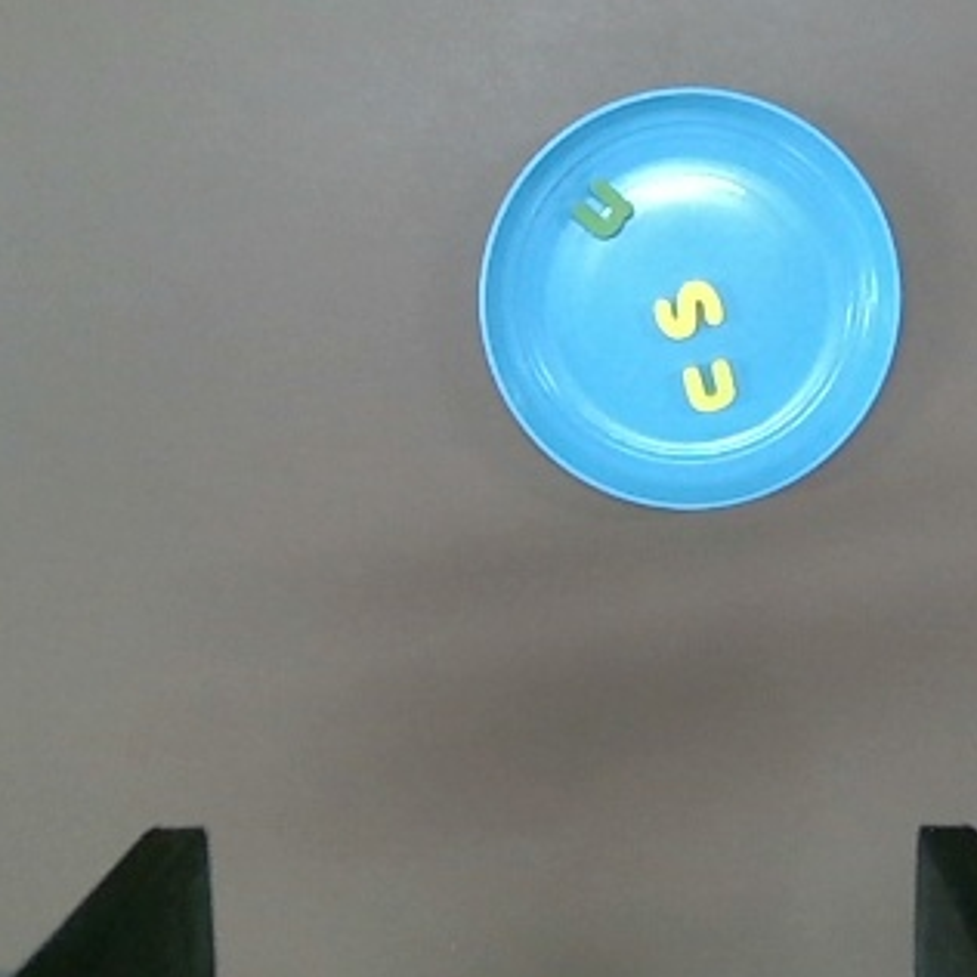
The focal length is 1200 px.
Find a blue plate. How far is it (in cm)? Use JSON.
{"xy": [691, 276], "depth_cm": 57.8}
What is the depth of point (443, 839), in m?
0.62
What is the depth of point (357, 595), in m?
0.61
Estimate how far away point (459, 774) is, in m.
0.62
